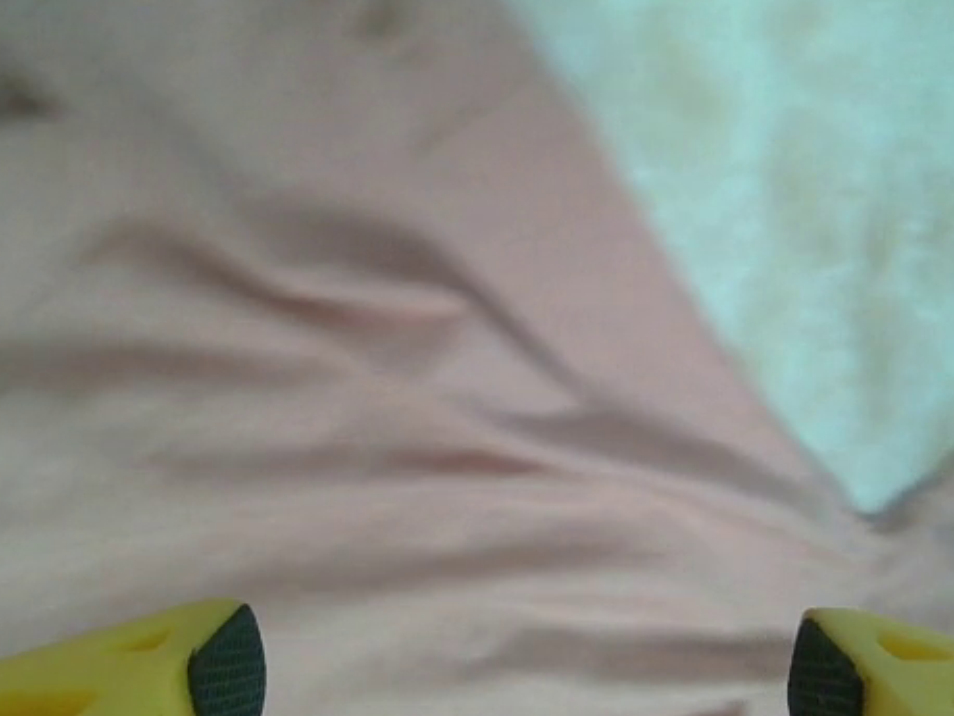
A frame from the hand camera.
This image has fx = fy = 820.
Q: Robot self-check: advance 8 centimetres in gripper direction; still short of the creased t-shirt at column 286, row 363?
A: yes
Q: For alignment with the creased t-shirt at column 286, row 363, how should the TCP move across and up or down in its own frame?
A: 2.4 inches to the left, 1.0 inches down
